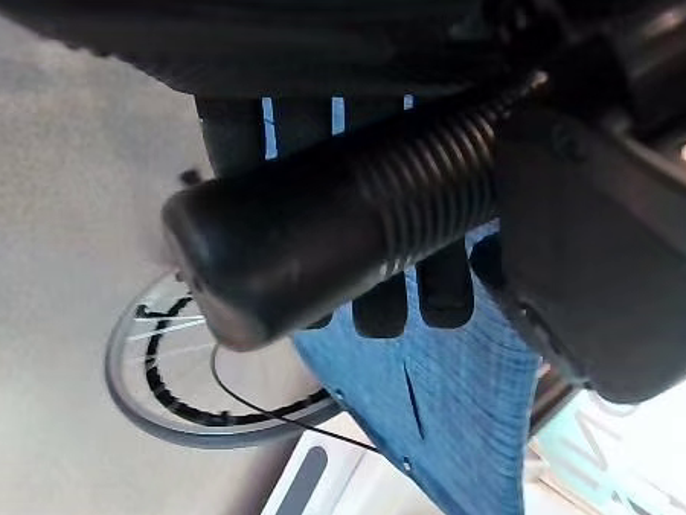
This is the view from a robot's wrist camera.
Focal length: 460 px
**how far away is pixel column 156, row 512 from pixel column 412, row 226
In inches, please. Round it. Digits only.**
51

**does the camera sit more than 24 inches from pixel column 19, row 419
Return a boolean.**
True

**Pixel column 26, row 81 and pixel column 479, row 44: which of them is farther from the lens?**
pixel column 26, row 81

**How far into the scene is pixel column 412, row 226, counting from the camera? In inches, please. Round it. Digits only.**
3

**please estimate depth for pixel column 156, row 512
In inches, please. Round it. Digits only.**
44

